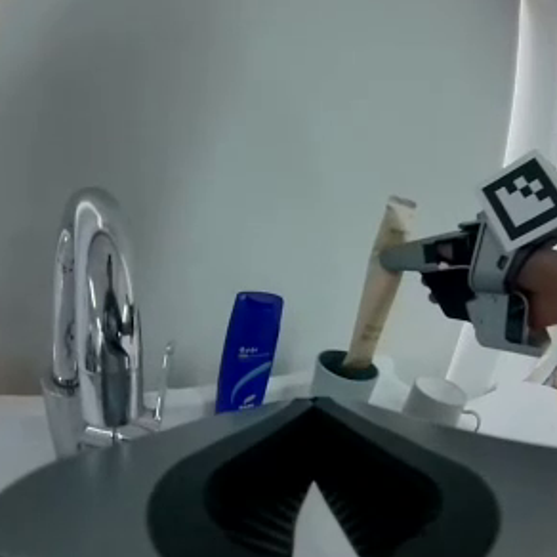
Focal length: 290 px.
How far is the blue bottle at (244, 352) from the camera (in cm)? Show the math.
Real span ≈ 4.9 cm
Edges: (224, 349), (273, 358)
Span in the image = √((273 − 224)² + (358 − 349)²) = 50 px
Depth = focal length × real span / span in the image = 290 × 4.9 / 50 = 28.4 cm
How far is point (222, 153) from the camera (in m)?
0.404
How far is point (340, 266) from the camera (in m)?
0.599
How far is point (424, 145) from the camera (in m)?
0.666
